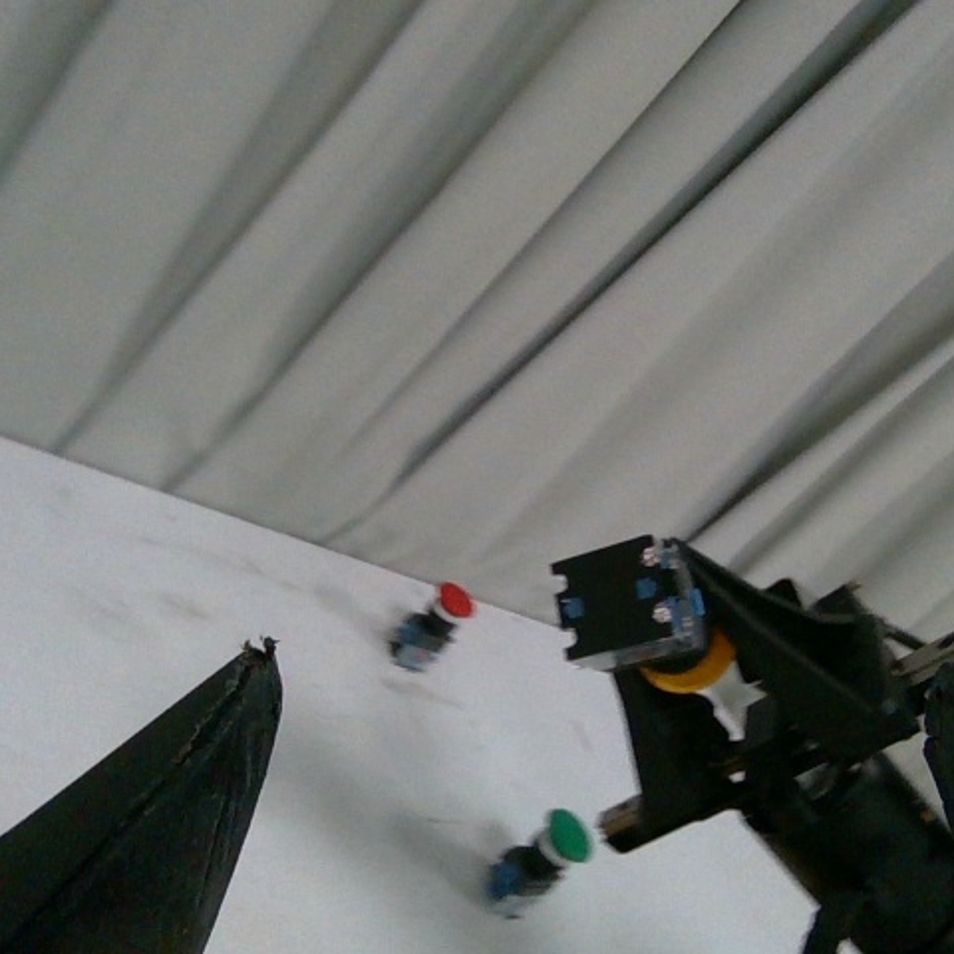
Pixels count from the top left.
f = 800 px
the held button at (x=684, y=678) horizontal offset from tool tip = right by 5cm
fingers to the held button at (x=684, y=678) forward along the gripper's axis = 13cm
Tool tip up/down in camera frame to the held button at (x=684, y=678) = down
